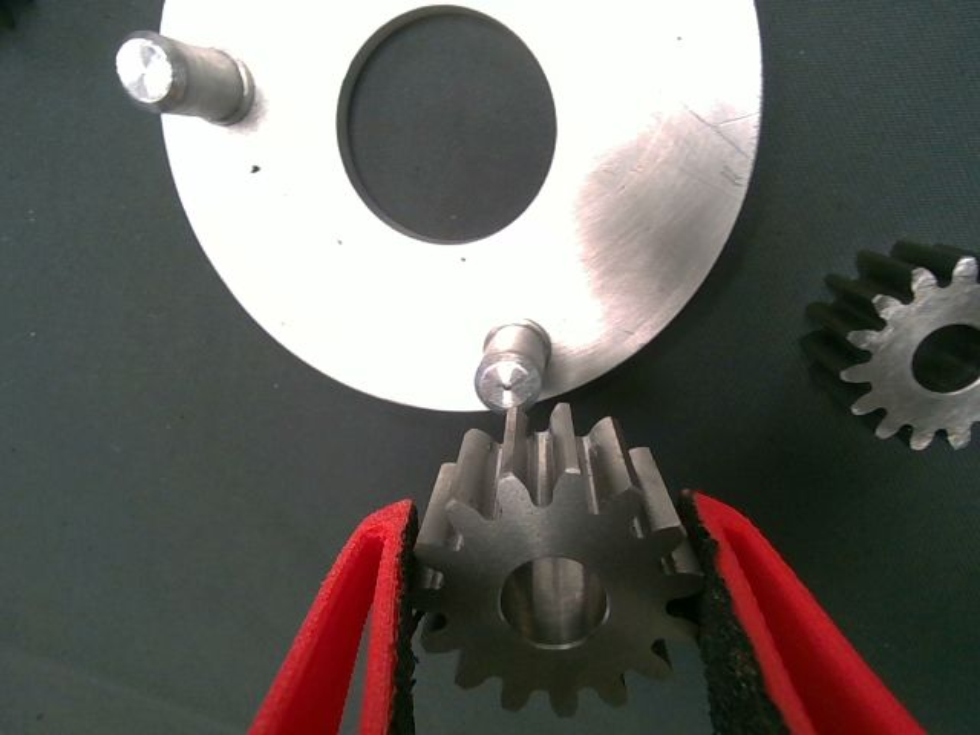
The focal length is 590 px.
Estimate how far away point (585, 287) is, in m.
0.139
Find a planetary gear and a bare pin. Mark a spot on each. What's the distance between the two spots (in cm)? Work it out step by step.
Planetary gear: pixel (555, 590), depth ≈ 9.3 cm
Bare pin: pixel (510, 365), depth ≈ 12.2 cm
Difference in the image plane ≈ 3.7 cm
Depth difference = 12.2 - 9.3 = 2.9 cm
Distance = √(difference in the image plane² + depth difference²) = √(3.7² + 2.9²) = 4.7 cm
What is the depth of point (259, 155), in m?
0.136
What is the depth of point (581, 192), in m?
0.133
